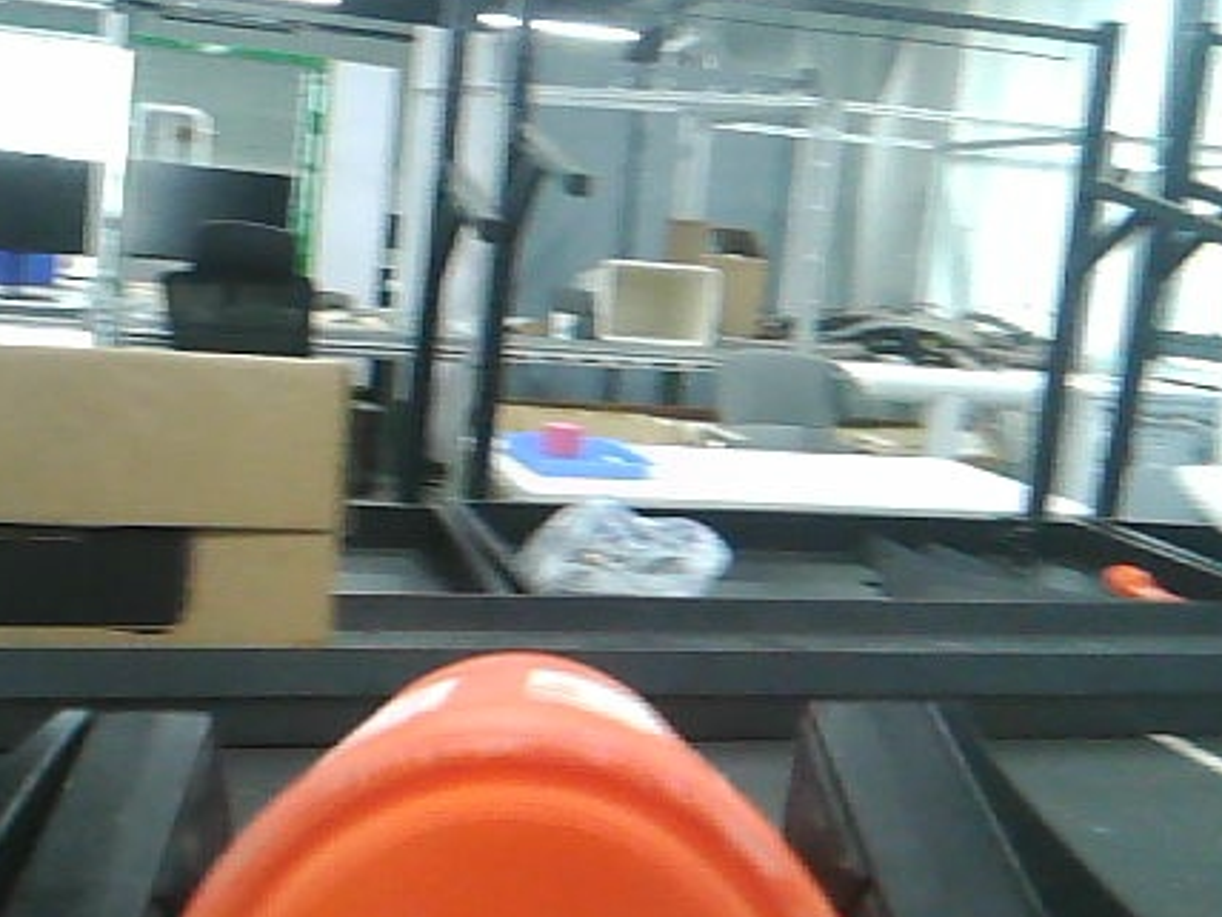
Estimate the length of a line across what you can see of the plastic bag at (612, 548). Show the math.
True span ~ 26.6 cm
Edges: (523, 548), (726, 548)
Apparent span = 726 - 523 = 203 px
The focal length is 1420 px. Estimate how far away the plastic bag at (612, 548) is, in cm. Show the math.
Depth = focal length * true span / apparent span = 1420 * 26.6 / 203 = 186.1 cm
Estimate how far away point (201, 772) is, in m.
0.107
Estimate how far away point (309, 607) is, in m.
1.033
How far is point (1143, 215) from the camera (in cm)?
226.5
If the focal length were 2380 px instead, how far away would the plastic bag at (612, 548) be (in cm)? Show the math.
Depth = focal length * true span / apparent span = 2380 * 26.6 / 203 = 311.9 cm
